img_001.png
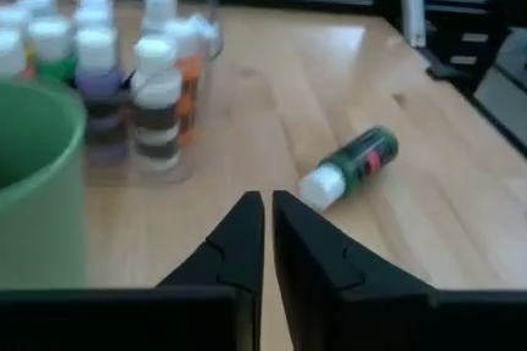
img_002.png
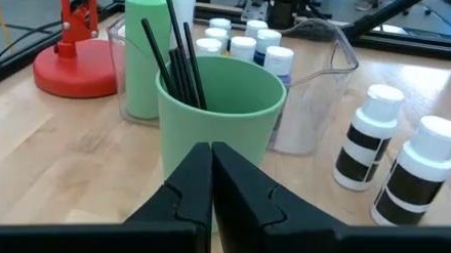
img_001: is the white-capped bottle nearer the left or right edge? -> Left
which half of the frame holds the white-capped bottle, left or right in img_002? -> Right
